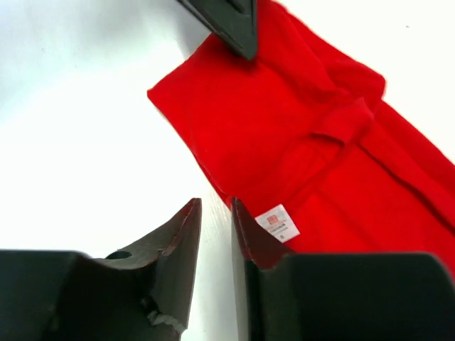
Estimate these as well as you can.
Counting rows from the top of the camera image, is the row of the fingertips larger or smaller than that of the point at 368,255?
The row number is smaller for the fingertips.

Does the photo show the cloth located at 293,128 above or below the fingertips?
In the photo, the cloth located at 293,128 is above the fingertips.

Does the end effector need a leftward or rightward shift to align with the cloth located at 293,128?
Going by the photo, right.

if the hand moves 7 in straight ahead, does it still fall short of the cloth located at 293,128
No

